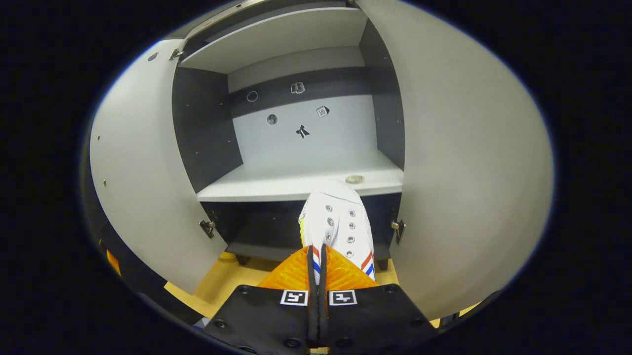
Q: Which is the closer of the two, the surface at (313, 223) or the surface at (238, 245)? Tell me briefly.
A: The surface at (313, 223), by the look of it.
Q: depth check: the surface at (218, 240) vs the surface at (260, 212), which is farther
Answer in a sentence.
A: The surface at (260, 212) is further away.
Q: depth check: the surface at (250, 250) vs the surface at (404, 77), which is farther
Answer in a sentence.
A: The more distant is the surface at (250, 250).
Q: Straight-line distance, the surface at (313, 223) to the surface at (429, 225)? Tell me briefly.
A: Somewhere around 153 mm.
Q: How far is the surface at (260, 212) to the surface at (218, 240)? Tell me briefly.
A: Around 206 mm, point to point.
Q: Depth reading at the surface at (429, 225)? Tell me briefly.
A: Depth: 160 mm.
